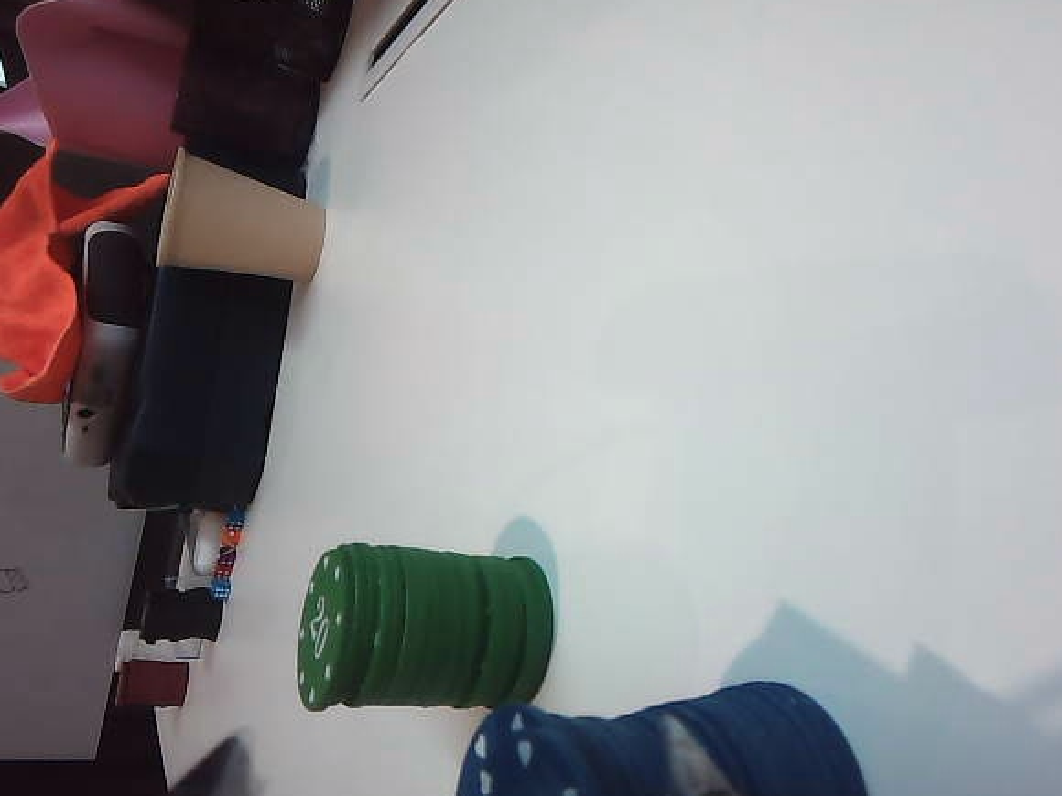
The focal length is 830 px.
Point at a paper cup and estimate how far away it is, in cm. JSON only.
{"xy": [246, 229], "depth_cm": 51.6}
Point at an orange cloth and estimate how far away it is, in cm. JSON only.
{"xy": [33, 304], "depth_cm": 59.6}
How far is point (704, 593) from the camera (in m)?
0.164
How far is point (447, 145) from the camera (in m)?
0.352
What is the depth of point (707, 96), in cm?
19.2
